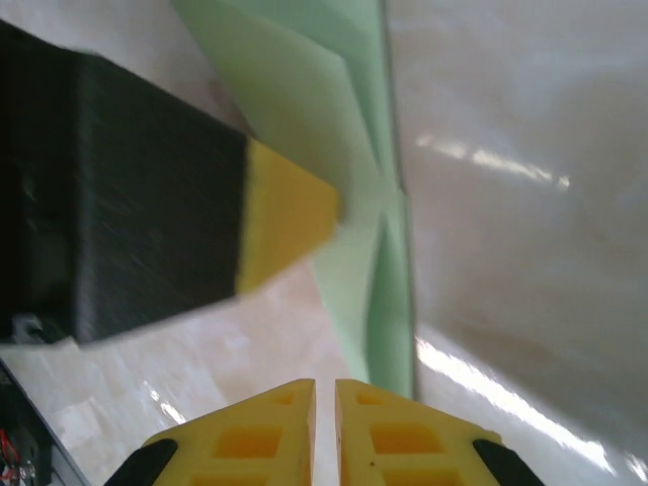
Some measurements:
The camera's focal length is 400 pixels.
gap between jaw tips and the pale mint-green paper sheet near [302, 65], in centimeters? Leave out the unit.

9.6

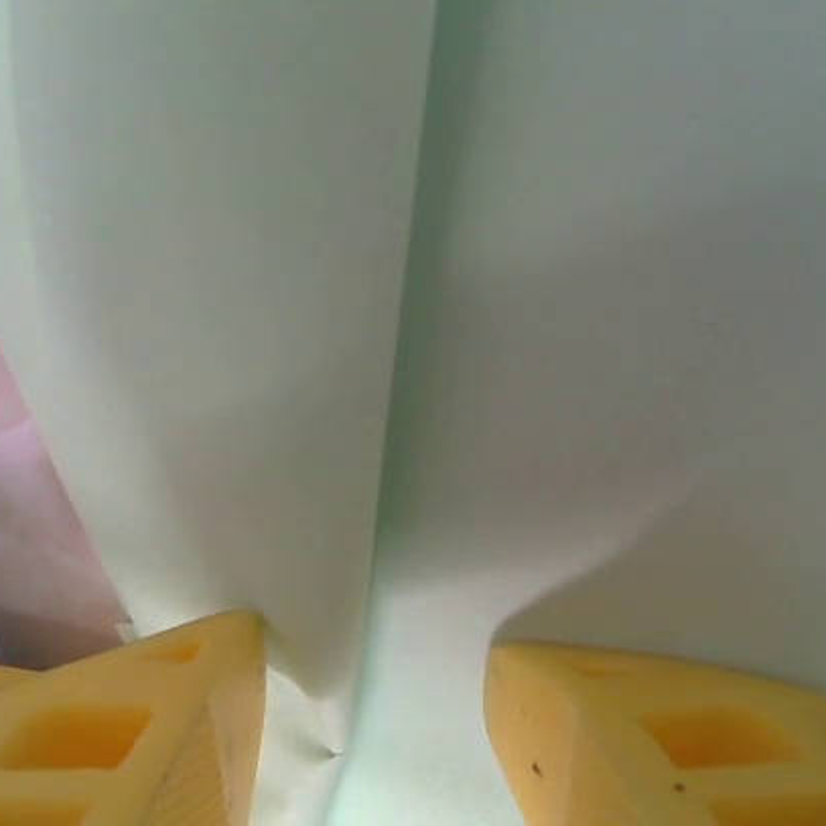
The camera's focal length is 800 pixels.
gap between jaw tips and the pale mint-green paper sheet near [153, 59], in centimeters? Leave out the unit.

6.8

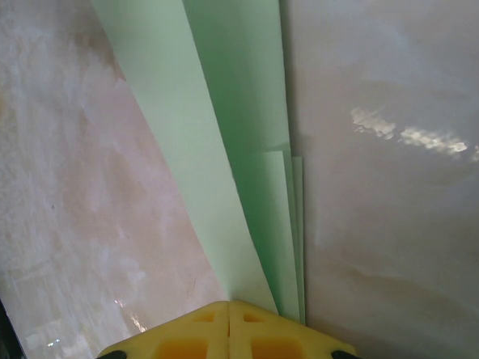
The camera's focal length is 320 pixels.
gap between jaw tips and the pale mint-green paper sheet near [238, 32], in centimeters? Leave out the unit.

7.6

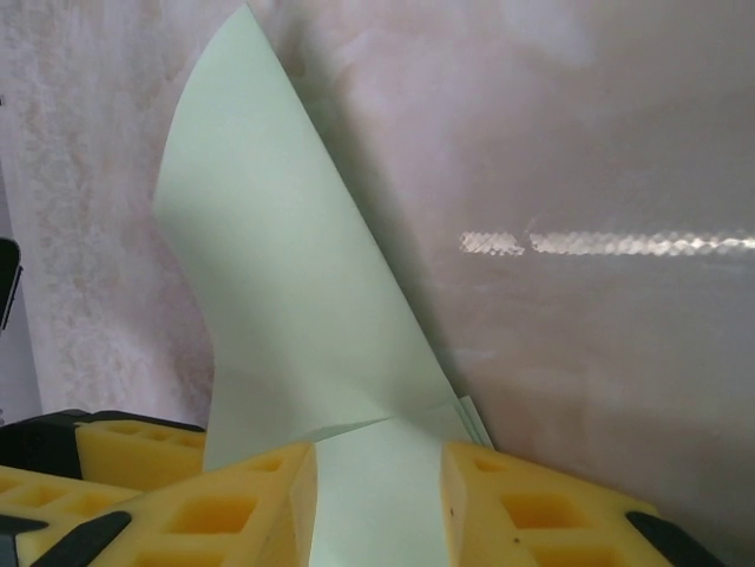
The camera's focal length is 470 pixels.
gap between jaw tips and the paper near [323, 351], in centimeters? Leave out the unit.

3.2

